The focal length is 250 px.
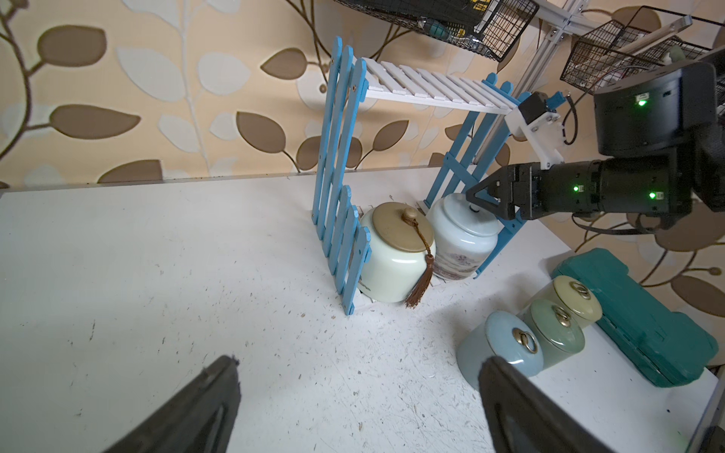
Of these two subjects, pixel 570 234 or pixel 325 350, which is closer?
pixel 325 350

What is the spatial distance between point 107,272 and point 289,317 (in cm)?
25.2

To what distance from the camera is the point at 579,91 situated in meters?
0.685

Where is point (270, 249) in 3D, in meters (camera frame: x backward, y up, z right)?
(-0.436, -0.040, -0.157)

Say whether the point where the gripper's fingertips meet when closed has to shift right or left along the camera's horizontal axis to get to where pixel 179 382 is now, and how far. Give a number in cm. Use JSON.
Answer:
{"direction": "left", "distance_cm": 20.5}

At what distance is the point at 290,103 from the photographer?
51.9 centimetres

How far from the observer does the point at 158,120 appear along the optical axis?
43.9cm

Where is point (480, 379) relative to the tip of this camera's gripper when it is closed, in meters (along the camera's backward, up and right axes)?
(-0.002, -0.005, 0.046)

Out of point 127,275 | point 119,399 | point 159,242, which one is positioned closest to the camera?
point 119,399

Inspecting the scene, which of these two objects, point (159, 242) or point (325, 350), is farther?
point (159, 242)

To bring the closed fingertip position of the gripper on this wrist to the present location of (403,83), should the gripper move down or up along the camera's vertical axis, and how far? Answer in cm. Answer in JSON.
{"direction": "up", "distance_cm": 22.1}

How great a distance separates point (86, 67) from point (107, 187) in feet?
0.580

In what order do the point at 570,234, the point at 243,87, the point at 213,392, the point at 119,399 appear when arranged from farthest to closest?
the point at 570,234 > the point at 243,87 > the point at 119,399 > the point at 213,392

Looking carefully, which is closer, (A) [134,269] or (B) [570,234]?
(A) [134,269]

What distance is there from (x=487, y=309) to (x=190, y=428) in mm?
499

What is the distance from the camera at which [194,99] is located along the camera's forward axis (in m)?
0.443

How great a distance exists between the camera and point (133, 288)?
1.108ft

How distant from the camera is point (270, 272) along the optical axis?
0.406 m

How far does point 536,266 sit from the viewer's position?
0.594 meters

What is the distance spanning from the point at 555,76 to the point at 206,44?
868 millimetres

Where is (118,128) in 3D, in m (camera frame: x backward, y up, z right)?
(-0.422, 0.151, -0.408)

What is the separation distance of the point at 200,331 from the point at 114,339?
8.8cm

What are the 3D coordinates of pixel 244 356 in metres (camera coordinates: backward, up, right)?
(-0.317, -0.154, -0.148)

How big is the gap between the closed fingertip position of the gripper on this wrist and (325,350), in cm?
27.9

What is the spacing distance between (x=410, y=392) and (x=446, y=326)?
0.411ft

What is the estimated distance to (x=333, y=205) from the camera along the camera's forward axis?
15.33 inches

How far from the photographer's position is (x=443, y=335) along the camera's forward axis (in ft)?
1.345
